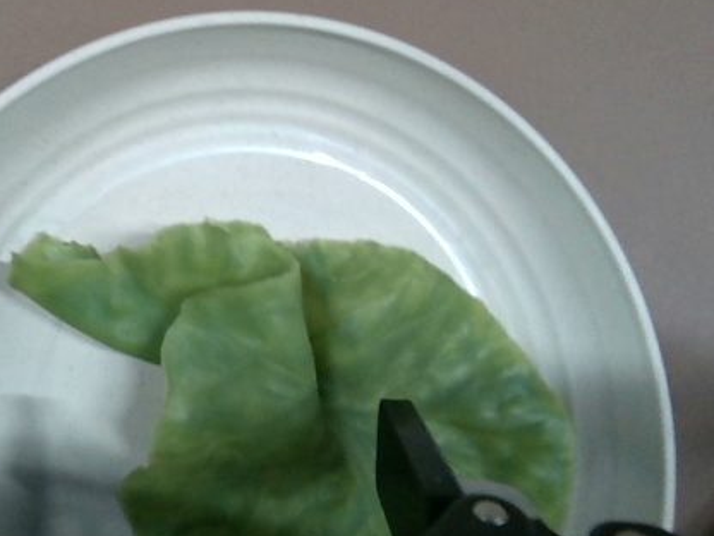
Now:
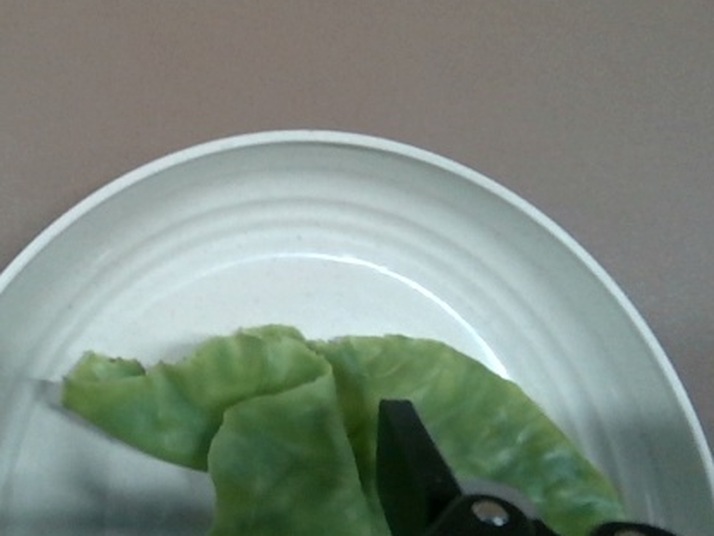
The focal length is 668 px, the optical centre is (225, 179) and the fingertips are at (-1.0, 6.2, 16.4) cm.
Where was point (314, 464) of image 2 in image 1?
[273, 362]
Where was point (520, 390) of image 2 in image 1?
[486, 308]
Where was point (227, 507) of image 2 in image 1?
[178, 399]
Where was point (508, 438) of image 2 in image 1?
[469, 354]
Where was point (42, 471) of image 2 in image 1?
out of view
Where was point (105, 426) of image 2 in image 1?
[54, 310]
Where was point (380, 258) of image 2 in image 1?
[357, 163]
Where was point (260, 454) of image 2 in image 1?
[217, 348]
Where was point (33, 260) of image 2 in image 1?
out of view
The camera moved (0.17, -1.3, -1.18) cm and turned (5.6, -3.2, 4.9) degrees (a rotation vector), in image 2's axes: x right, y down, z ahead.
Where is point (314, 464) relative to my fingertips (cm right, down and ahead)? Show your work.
Match in image 1: (273, 362)
Lens distortion: small
Corrected for the turn = (273, 362) rotated by (-5.6, 3.2, -4.9) degrees = (332, 429)
Disparity in y = 429 − 464 = -35 px
Pixels from centre = 429 − 179 = 250 px
Depth = (focal length × move down − pixels from centre × move ahead) ÷ disparity = (668 × (-1.3) − 250 × (-1.18)) ÷ (-35) = (-868.4 − (-295)) ÷ (-35) = -573.4 ÷ (-35) = 16.4 cm
Right of the camera = (x − centre x) × depth ÷ focal length = (314 − 225) × 16.4 ÷ 668 = 2.2 cm
Down from the camera = (y − centre y) × depth ÷ focal length = (464 − 179) × 16.4 ÷ 668 = 7.0 cm
Offset = (right, down, depth) − fingertips = (2.2, 7.0, 16.4) − (-1.0, 6.2, 16.4) = (3.2, 0.8, 0.0) cm
Is that point where the fingertips would close? maybe
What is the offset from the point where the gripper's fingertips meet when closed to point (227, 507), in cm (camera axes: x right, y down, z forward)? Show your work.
Match in image 1: (178, 399)
Lens distortion: small
Corrected for the turn = (178, 399) rotated by (-5.6, 3.2, -4.9) degrees = (237, 475)
Disparity in y = 475 − 507 = -32 px
Pixels from centre = 475 − 179 = 296 px
Depth = (focal length × move down − pixels from centre × move ahead) ÷ disparity = (668 × (-1.3) − 296 × (-1.18)) ÷ (-32) = (-868.4 − (-349.28)) ÷ (-32) = -519.12 ÷ (-32) = 16.2 cm
Right of the camera = (x − centre x) × depth ÷ focal length = (227 − 225) × 16.2 ÷ 668 = 0.0 cm
Down from the camera = (y − centre y) × depth ÷ focal length = (507 − 179) × 16.2 ÷ 668 = 8.0 cm
Offset = (right, down, depth) − fingertips = (0.0, 8.0, 16.2) − (-1.0, 6.2, 16.4) = (1.0, 1.8, -0.2) cm
Is that point where the fingertips would close? maybe
